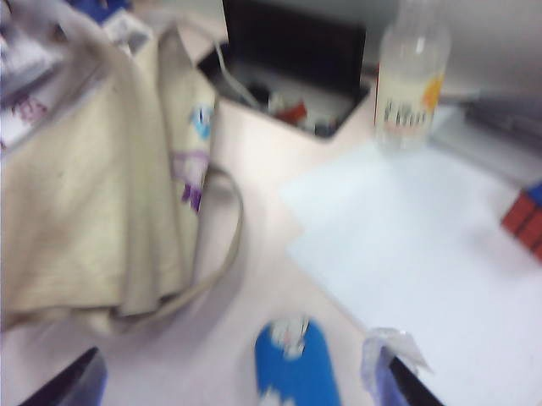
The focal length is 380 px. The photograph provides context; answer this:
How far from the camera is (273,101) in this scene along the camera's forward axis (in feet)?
1.742

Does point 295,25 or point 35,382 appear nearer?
point 35,382

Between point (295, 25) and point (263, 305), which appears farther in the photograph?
point (295, 25)

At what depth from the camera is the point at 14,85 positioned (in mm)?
536

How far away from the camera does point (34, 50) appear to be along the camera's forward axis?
57.6 centimetres

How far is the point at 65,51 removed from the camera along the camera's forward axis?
1.955 ft

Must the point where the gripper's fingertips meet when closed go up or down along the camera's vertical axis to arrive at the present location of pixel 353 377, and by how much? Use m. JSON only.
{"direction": "down", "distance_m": 0.109}

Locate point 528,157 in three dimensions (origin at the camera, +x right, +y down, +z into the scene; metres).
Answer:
(0.272, -0.048, 0.417)

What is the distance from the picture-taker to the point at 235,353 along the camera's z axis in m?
0.345

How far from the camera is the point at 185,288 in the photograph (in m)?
0.360

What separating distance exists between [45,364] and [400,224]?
1.211 ft

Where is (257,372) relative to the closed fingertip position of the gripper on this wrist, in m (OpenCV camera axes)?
(-0.006, 0.100, 0.214)

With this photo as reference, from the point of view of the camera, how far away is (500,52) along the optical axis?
41.3cm

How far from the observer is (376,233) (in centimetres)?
39.3

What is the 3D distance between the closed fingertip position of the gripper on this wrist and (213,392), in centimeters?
26.8

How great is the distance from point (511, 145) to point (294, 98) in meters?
0.268

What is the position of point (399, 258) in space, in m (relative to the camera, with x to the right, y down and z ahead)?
(0.120, 0.055, 0.375)

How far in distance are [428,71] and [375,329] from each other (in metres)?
0.240

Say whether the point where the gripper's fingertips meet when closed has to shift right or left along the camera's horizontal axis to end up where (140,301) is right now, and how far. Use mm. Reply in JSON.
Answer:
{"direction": "left", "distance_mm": 105}

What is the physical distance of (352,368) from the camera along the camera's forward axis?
32.5 centimetres

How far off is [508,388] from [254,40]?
19.98 inches

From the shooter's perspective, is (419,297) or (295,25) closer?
(419,297)

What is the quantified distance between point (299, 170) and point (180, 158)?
137 mm

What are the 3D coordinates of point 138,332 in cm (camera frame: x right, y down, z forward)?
(-13.0, 12.4, 36.7)

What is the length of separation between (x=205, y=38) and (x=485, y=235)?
0.511 m
